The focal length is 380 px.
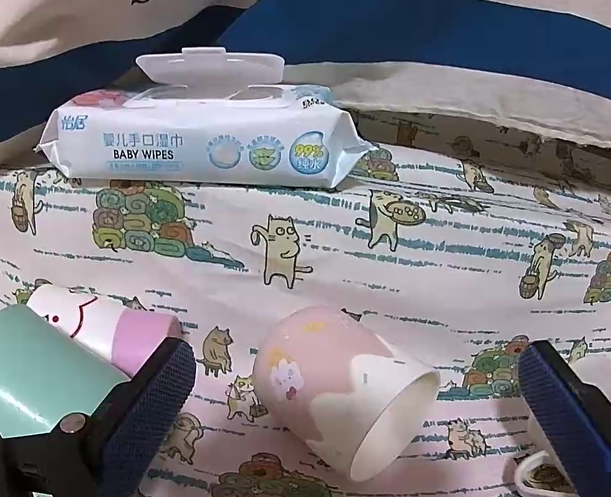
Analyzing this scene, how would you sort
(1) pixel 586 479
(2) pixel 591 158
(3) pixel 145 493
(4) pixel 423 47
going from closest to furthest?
(1) pixel 586 479 < (3) pixel 145 493 < (4) pixel 423 47 < (2) pixel 591 158

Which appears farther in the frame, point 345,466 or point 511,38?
point 511,38

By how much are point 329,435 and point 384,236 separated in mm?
131

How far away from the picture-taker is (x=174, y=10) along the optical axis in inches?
9.21

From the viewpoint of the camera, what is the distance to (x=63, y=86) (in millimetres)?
221

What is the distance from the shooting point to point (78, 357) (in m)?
0.170

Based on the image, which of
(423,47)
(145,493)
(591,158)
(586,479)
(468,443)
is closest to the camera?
(586,479)

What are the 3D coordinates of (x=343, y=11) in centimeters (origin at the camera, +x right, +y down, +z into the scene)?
(2.5, -18.2, 25.4)

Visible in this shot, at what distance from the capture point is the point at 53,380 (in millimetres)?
151

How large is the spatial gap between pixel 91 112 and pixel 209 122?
0.261ft

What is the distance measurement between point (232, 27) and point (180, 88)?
0.072 meters

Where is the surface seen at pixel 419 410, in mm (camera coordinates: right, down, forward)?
(72, 107, 229)

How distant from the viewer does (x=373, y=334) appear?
22.8 centimetres

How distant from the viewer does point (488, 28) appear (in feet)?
0.823

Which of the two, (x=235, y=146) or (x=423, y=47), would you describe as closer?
(x=235, y=146)

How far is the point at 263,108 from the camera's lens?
21.9cm

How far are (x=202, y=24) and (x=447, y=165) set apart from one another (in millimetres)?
254

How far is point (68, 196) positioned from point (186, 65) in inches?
4.83

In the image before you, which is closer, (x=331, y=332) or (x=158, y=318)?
(x=331, y=332)

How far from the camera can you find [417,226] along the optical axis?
249mm

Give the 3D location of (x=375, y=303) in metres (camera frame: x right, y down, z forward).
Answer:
(0.049, 0.039, 0.268)

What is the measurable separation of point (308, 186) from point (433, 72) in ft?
0.514

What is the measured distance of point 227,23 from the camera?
281 mm
